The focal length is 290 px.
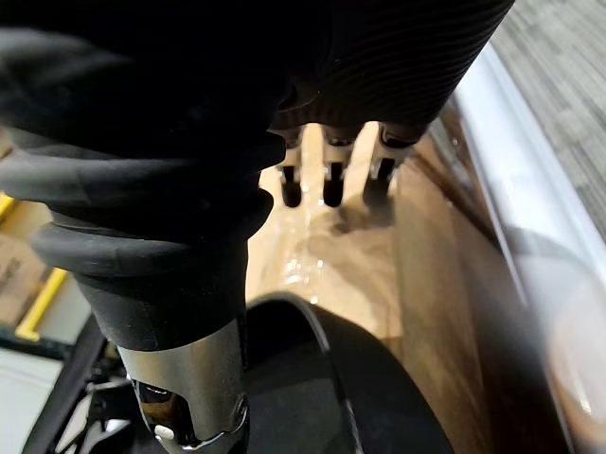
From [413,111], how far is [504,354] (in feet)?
0.289

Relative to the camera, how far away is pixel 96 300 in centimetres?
6.6

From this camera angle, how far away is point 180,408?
0.082 meters

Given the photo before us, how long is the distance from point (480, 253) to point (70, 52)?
5.81 inches

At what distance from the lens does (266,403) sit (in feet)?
0.384

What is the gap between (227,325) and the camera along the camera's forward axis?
76mm

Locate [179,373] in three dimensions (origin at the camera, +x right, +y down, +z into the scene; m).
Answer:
(-0.031, 0.036, 0.076)

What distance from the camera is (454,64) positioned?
65mm

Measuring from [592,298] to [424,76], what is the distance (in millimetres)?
95

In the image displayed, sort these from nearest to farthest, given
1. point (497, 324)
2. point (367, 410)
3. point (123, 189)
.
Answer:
point (123, 189), point (367, 410), point (497, 324)

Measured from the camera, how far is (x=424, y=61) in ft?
0.203

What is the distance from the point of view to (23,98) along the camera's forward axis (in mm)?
41

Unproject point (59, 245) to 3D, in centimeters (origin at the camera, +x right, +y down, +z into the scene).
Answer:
(-4.5, 0.1, 5.4)

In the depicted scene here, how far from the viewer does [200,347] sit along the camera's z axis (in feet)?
0.242

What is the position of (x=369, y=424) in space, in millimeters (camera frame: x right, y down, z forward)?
(20, 50, 78)

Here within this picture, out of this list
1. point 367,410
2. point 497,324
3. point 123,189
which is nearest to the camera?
point 123,189

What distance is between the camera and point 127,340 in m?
0.070

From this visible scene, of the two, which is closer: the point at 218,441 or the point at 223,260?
the point at 223,260

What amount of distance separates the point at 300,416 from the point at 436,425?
1.96 inches

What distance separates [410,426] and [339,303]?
0.047 meters

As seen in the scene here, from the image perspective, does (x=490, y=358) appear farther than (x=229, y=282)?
Yes

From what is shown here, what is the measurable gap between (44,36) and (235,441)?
11.1cm
